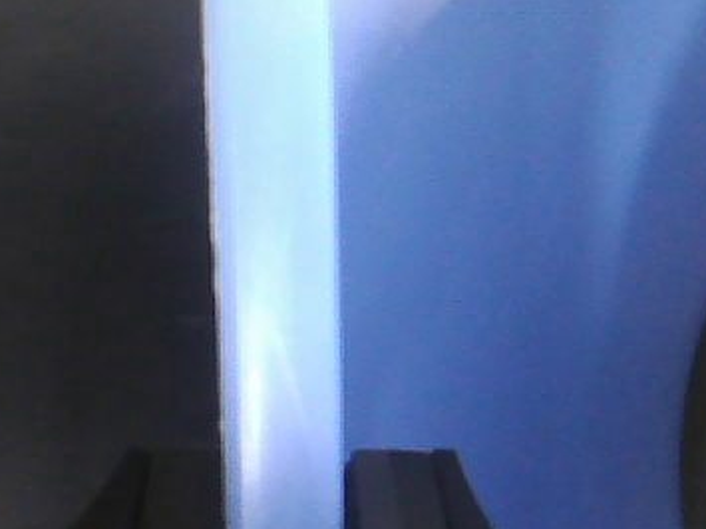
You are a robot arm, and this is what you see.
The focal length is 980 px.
In this image, the depth of point (508, 46) is roughly 0.179 m.
Between point (380, 170) and point (235, 307), the nearer to the camera turns out to be point (235, 307).
The distance of point (404, 516) from point (669, 10) is about 0.124 m.
The range from the camera to point (669, 10) is 0.181 m.
Of point (404, 516) and point (687, 307), the camera is closer to point (404, 516).
